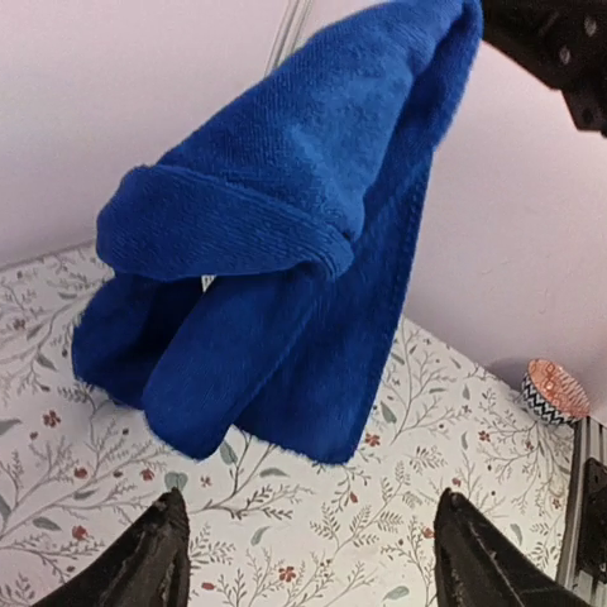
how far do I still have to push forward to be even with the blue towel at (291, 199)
Around 5.2 centimetres.
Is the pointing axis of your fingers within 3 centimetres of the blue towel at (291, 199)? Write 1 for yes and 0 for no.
0
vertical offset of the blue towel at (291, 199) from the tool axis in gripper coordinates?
Up 6.2 centimetres.
